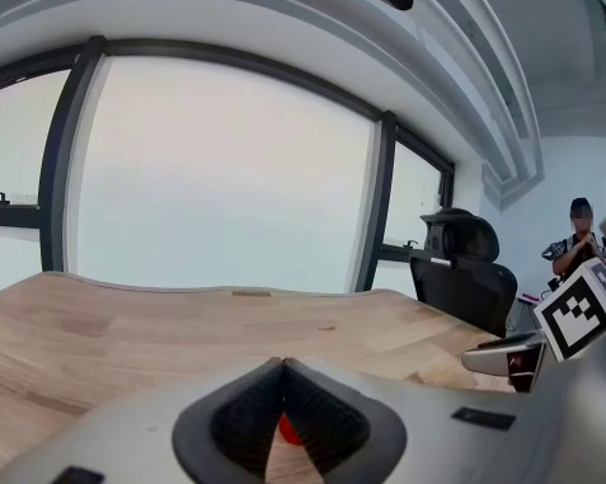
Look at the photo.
[request] Check if the surface at 132,161 is closer to camera than the surface at 313,80.
[reply] yes
[request] Check if the surface at 269,240 is closer to camera than the surface at 325,318.
[reply] no
[request] Check if the surface at 201,224 is closer to camera than the surface at 264,263.
[reply] yes
[request] The surface at 161,269 and the surface at 201,224: distance?
[reply] 11.1 inches
[request] does the surface at 161,269 sit further than 40 inches away from the lens
[reply] no
[request] Any idea how far the surface at 269,240 is from the surface at 313,80?
[reply] 34.7 inches
